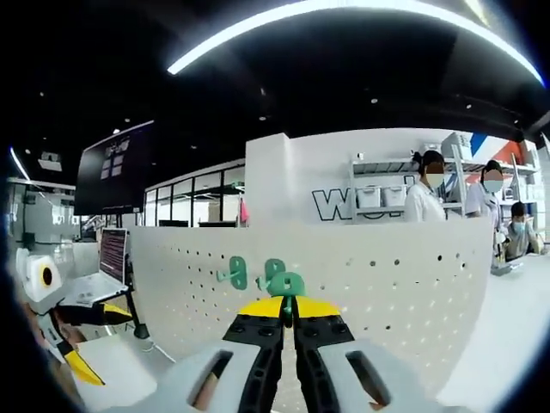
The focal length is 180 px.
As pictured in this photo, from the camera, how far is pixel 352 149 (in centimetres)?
255.2

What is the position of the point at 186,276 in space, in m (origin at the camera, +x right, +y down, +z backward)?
(-0.161, 0.107, -0.253)

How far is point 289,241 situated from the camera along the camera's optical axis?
0.632 ft

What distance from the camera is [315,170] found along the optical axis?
2766 mm

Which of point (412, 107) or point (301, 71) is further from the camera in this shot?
point (412, 107)

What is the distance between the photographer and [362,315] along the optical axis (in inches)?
6.27

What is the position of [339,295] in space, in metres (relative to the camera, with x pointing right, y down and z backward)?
(0.057, 0.088, -0.170)

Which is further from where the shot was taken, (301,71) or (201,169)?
(201,169)

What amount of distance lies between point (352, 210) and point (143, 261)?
2.047 m

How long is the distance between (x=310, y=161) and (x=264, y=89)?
4.354 feet

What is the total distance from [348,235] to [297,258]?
58 millimetres

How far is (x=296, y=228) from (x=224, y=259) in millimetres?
107

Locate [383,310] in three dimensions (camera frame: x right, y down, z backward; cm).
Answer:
(10.4, 10.4, -15.1)

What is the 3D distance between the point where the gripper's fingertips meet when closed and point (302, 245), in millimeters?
63

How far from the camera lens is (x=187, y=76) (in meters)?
1.513

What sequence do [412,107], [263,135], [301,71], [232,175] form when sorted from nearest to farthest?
[301,71] → [412,107] → [263,135] → [232,175]

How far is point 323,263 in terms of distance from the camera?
178mm

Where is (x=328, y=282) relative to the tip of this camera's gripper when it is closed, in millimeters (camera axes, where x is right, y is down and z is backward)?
(34, 19, -47)

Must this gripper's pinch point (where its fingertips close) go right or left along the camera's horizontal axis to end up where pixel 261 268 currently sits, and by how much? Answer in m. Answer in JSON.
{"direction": "left", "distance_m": 0.039}

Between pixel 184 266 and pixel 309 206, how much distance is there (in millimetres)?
2574

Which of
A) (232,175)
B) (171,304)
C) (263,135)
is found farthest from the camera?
(232,175)

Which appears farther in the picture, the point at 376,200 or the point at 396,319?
the point at 376,200

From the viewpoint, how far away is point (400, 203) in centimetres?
181.4

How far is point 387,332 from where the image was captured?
0.146 m

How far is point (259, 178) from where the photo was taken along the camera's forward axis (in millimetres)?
2860

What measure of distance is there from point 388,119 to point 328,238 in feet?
9.623

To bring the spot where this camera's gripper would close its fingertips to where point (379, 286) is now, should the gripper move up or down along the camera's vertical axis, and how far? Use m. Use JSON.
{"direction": "down", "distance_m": 0.020}
